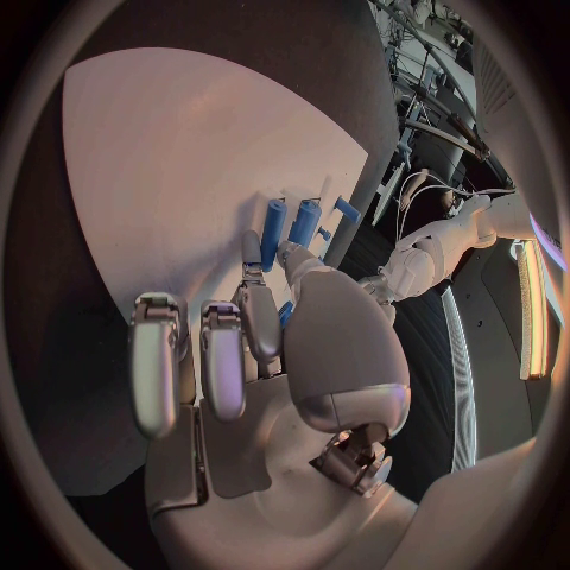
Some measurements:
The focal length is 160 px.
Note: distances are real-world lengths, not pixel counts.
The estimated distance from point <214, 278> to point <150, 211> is 2.9 inches.
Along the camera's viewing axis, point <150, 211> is 2.5 inches out.
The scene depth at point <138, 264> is 2.8 inches.
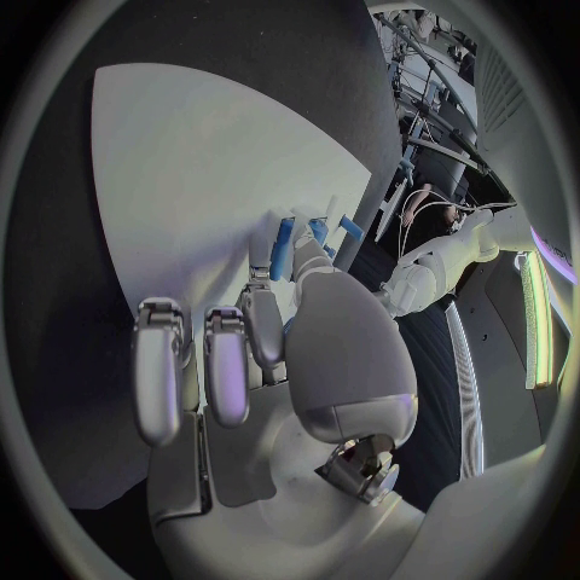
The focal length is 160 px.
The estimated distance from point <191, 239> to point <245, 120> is 2.6 inches.
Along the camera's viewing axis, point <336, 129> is 5.3 inches out.
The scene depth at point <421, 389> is 40.9 inches.
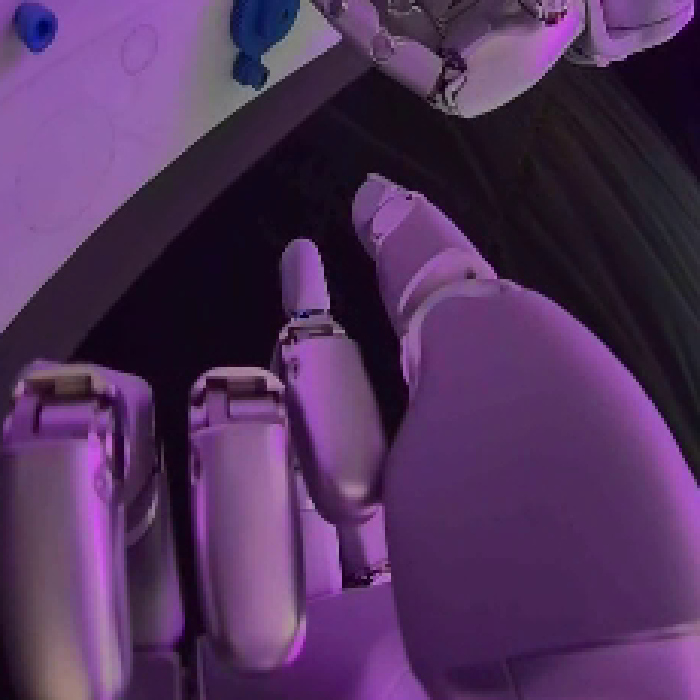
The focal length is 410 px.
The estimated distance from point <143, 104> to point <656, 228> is 83.6 inches.
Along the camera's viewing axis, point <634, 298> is 49.5 inches out.
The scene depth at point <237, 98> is 11.5 inches.
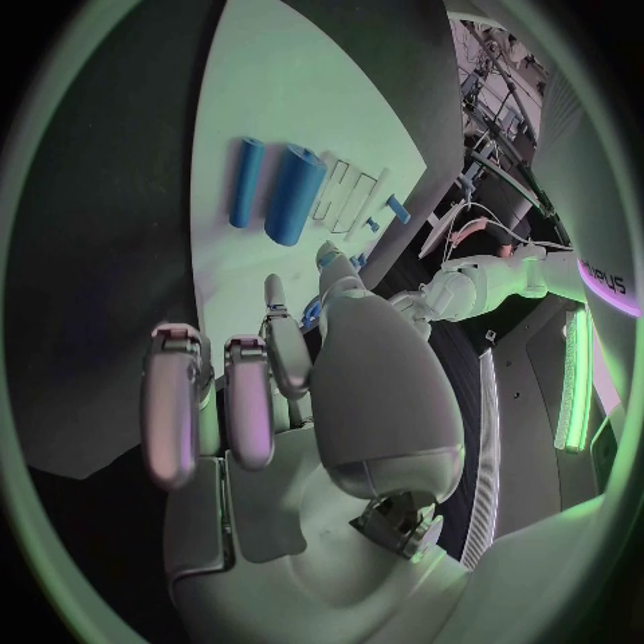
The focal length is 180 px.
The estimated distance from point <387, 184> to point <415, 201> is 8.8 inches.
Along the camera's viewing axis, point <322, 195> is 6.3 inches out.
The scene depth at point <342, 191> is 6.6 inches.
